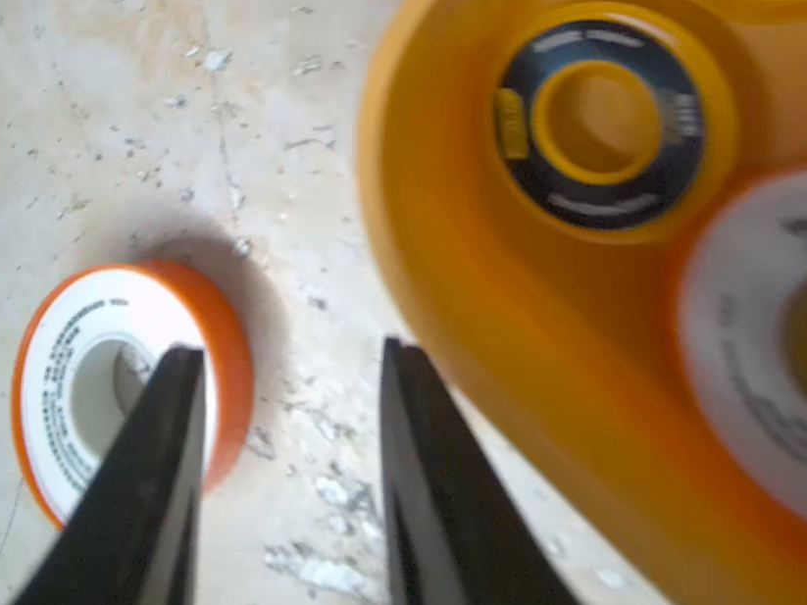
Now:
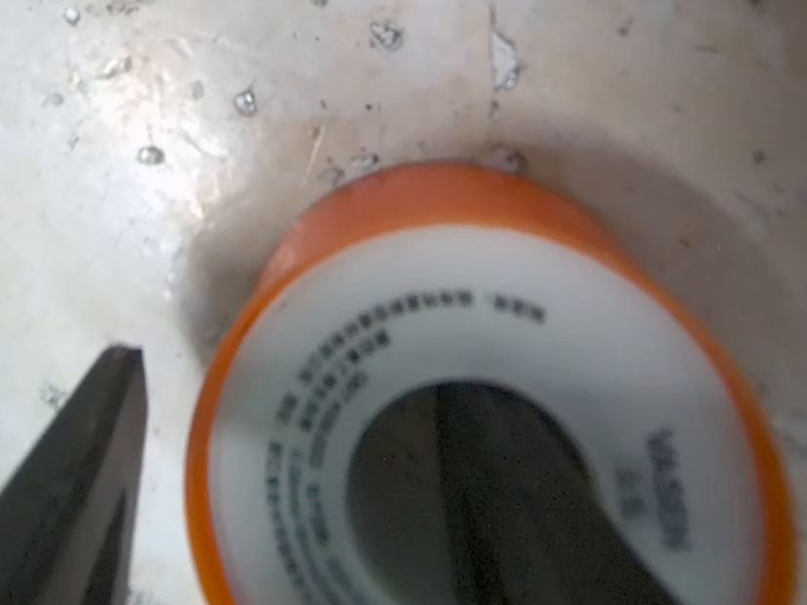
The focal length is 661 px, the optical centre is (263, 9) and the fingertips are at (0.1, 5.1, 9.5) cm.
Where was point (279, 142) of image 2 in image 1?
[149, 257]
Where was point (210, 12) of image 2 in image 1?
[115, 199]
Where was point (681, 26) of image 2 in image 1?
[304, 164]
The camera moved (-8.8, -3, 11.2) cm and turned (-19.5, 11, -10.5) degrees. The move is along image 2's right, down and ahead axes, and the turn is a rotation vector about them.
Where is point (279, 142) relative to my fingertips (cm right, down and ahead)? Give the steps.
Same point in image 1: (149, 257)
Lens distortion: small
Corrected for the turn = (149, 257) rotated by (19.5, -11, 10.5) degrees = (-1, -7)
Disparity in x = -1 - 279 = -280 px
Pixels from centre = -1 - 263 = -264 px
Depth = (focal length * move right - pixels from centre * move ahead) / disparity = (661 * (-8.8) - (-264) * 11.2) / (-280) = (-5816.8 - (-2956.8)) / (-280) = -2860 / (-280) = 10.2 cm
Right of the camera ≈ 0.3 cm
Down from the camera ≈ 1.9 cm
From the fingertips = (right, down, depth) - fingertips = (0.3, 1.9, 10.2) - (0.1, 5.1, 9.5) = (0.2, -3.2, 0.7) cm
Between the fingers? no
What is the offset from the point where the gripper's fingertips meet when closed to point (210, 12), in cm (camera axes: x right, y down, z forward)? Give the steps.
Same point in image 1: (115, 199)
Lens distortion: small
Corrected for the turn = (115, 199) rotated by (19.5, -11, 10.5) degrees = (-32, -69)
Disparity in x = -32 - 210 = -242 px
Pixels from centre = -32 - 263 = -295 px
Depth = (focal length * move right - pixels from centre * move ahead) / disparity = (661 * (-8.8) - (-295) * 11.2) / (-242) = (-5816.8 - (-3304)) / (-242) = -2512.8 / (-242) = 10.4 cm
Right of the camera = (x - centre x) * depth / focal length = (210 - 263) * 10.4 / 661 = -0.8 cm
Down from the camera = (y - centre y) * depth / focal length = (12 - 9) * 10.4 / 661 = 0.0 cm
From the fingertips = (right, down, depth) - fingertips = (-0.8, 0.0, 10.4) - (0.1, 5.1, 9.5) = (-0.9, -5.1, 0.9) cm
Between the fingers? no
